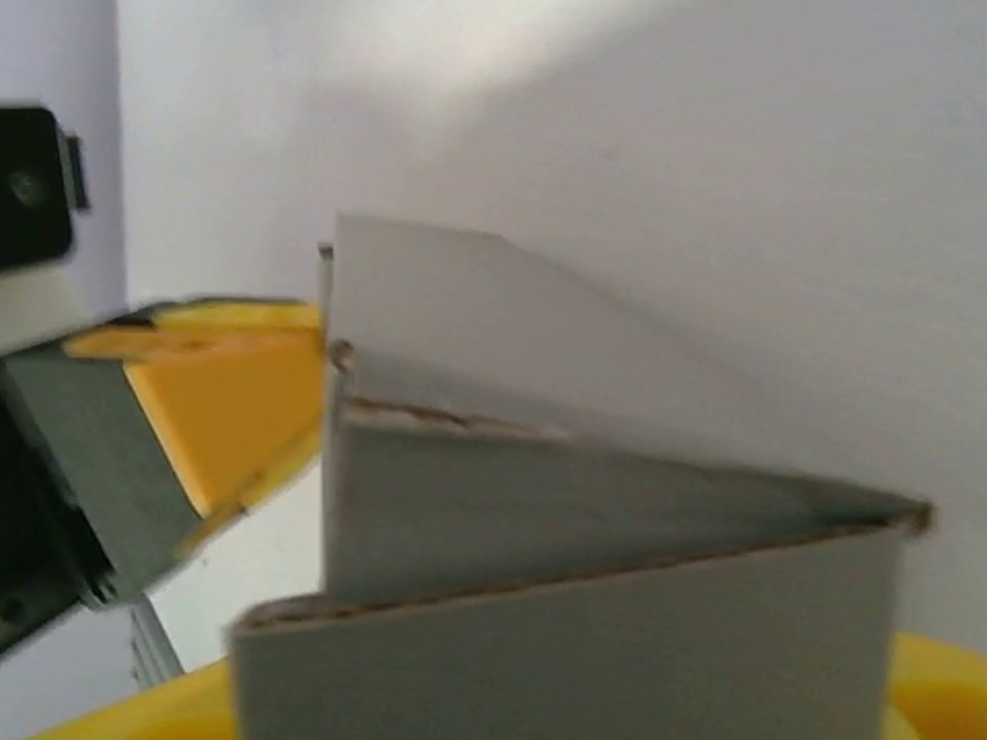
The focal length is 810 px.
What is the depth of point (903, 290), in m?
0.110
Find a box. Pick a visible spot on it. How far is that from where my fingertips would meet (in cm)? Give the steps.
Where the fingertips would meet: at (545, 644), depth ≈ 9.4 cm
Box: at (589, 619), depth ≈ 5.5 cm
Forward = object depth − fingertip depth = 5.5 − 9.4 = -3.9 cm
Right of the fingertips ≈ 0.3 cm
Down from the fingertips ≈ -1.7 cm
Straight-line distance = √(forward² + right² + down²) = √((-3.9)² + 0.3² + (-1.7)²) = 4.3 cm
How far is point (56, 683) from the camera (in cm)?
64.3
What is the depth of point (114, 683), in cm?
67.2
